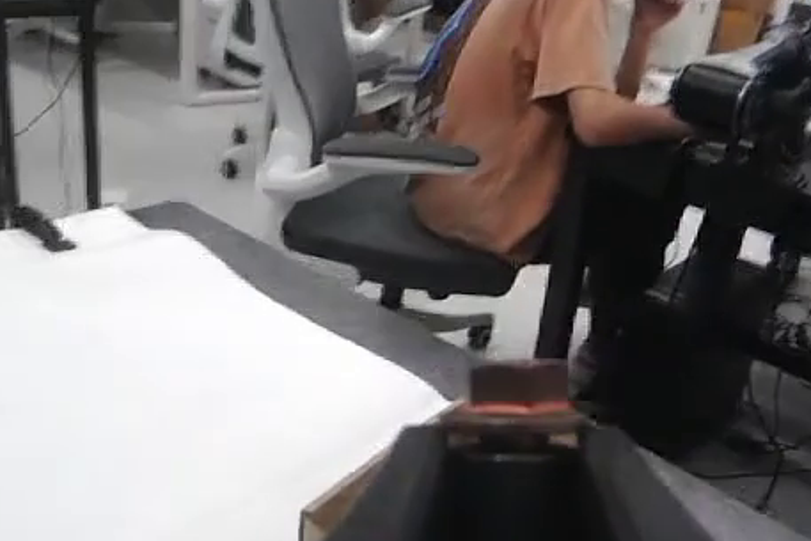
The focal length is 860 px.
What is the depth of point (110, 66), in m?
3.929
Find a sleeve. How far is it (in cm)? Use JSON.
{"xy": [572, 13], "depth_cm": 143.9}
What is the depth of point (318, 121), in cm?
159.6
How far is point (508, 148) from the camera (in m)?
1.555
